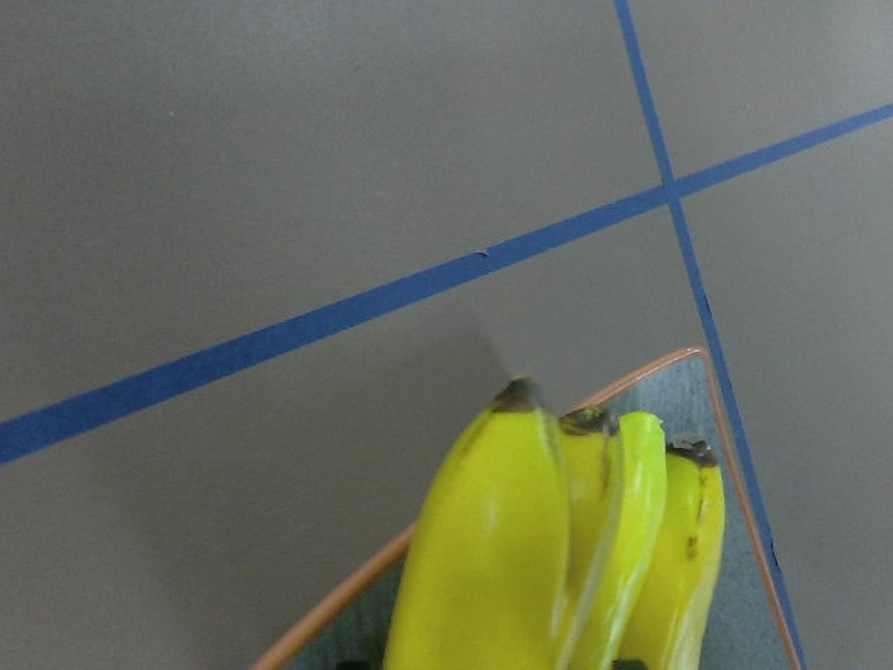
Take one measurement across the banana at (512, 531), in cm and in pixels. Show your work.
Physical span ≈ 3.2 cm
Edges: (418, 519), (567, 538)
Span in the image = √((567 − 418)² + (538 − 519)²) = 150 px
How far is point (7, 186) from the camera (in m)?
0.17
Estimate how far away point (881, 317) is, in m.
0.48
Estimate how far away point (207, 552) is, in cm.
19.6
